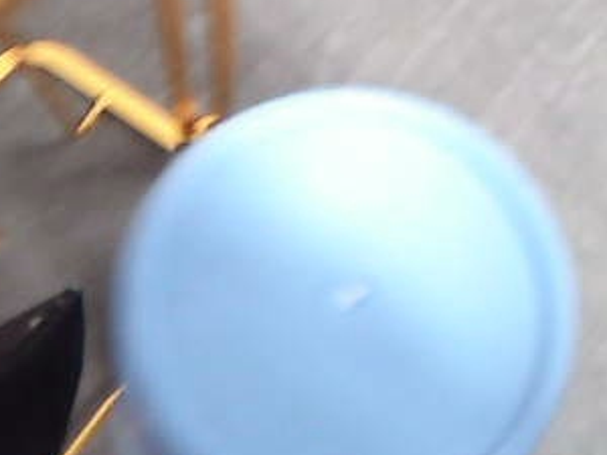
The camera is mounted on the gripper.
How far from the camera would you say the point at 96,225 is? Use cm. Format: JSON

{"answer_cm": 26.7}

How far from the camera would you say the point at 207,310 is? Use cm. Format: JSON

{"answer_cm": 11.3}

How far from the camera would you say the point at 71,144 is? Use cm. Format: JSON

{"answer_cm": 27.3}

